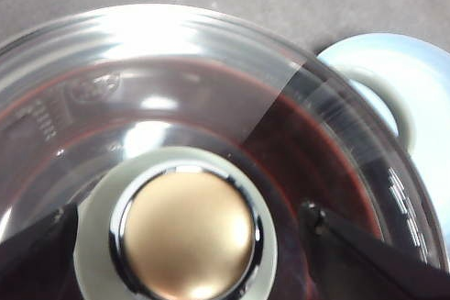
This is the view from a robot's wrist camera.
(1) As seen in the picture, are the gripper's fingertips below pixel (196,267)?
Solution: No.
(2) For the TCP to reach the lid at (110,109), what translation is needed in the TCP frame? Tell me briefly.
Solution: 43 mm to the left, 3 mm up and 102 mm forward to get there.
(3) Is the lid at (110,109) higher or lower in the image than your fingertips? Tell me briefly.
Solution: In the image, the lid at (110,109) appears higher than the fingertips.
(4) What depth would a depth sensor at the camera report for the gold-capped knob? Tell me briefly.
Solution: Somewhere near 128 mm.
